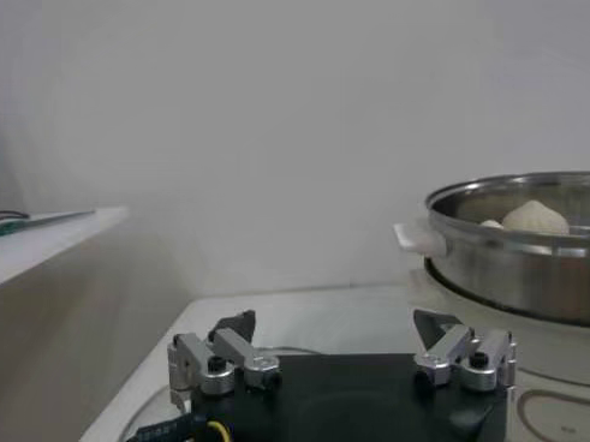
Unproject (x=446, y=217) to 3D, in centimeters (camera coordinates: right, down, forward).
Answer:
(14.3, -0.3, 36.4)

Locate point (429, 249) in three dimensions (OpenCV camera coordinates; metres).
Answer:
(0.133, 0.028, 0.381)

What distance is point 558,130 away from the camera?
658 millimetres

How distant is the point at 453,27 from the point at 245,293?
1.994 ft

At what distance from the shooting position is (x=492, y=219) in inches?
19.53

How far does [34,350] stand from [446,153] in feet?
3.09

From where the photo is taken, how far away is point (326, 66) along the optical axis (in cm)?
67.3

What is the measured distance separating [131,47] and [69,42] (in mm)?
112

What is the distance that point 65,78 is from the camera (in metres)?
0.72

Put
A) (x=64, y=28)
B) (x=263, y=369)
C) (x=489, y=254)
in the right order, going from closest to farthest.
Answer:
(x=263, y=369)
(x=489, y=254)
(x=64, y=28)

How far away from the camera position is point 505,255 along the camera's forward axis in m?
0.31

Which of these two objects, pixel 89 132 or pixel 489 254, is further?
pixel 89 132

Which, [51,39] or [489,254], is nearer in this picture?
[489,254]

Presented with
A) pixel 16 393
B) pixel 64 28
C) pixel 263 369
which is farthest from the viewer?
pixel 16 393

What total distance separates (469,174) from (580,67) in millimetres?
246

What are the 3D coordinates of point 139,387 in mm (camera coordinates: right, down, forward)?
(-208, 224, 537)

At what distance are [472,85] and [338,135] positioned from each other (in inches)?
9.55

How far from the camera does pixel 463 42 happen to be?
0.64m

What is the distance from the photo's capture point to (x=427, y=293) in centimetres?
40.3

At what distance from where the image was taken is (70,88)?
0.73 m

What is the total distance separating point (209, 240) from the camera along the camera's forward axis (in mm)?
776

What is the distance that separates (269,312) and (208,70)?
43.9cm

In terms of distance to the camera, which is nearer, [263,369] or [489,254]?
[263,369]
